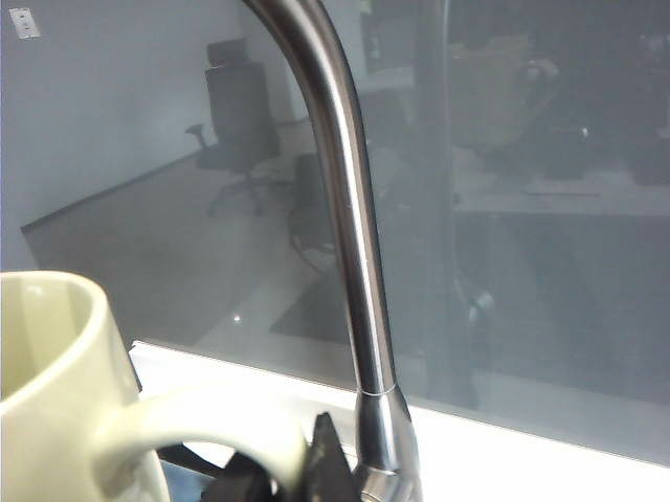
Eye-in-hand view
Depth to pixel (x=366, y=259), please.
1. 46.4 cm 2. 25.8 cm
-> 2. 25.8 cm
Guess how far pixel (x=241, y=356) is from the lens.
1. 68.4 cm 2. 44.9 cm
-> 2. 44.9 cm
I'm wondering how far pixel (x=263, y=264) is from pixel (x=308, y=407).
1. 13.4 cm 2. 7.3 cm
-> 1. 13.4 cm
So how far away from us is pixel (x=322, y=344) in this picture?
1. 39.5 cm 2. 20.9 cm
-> 1. 39.5 cm
